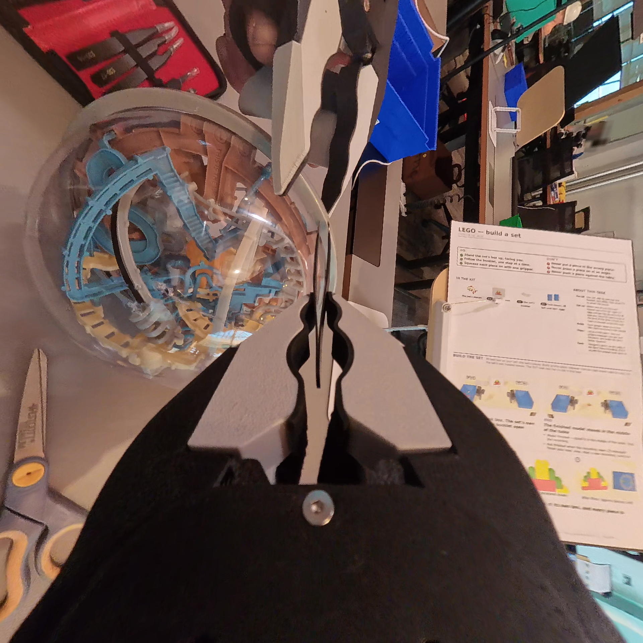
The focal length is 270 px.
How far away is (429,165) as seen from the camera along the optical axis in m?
2.07

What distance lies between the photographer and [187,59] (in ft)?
0.99

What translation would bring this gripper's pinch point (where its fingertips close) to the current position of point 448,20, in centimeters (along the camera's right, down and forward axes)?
(35.7, -82.8, 60.4)

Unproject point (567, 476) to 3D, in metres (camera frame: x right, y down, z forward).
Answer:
(0.337, 0.212, 0.370)

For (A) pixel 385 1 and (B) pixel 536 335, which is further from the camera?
(B) pixel 536 335

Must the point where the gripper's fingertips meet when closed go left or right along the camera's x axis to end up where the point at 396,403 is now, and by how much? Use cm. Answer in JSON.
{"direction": "right", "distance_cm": 2.0}

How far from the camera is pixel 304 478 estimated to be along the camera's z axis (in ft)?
1.39

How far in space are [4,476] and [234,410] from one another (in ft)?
0.91

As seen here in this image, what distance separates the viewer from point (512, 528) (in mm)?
50

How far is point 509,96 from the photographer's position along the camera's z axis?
1960 mm

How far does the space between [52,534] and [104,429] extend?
0.08 meters

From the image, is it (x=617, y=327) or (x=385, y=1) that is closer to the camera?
(x=385, y=1)

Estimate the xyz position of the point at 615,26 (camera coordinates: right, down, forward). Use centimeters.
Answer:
(135.1, -135.7, 124.2)

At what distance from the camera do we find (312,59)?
134 mm

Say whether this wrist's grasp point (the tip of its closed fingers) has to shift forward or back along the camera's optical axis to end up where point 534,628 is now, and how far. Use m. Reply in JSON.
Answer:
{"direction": "back", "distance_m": 0.115}

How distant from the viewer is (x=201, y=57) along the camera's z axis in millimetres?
312

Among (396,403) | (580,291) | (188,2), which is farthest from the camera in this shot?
(580,291)

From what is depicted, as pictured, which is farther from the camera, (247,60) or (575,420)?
(575,420)

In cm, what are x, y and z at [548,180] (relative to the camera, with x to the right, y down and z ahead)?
(268.6, -166.5, 318.9)

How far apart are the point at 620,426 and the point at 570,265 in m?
0.24

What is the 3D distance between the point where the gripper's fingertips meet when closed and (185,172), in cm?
10.6

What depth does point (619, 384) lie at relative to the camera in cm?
38.6

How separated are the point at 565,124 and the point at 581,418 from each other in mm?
6967

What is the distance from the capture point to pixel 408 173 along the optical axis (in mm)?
2213

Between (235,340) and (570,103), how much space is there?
216.1 cm

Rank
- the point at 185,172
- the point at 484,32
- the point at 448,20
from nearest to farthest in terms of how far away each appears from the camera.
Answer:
the point at 185,172
the point at 448,20
the point at 484,32

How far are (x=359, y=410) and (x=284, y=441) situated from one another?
0.84 inches
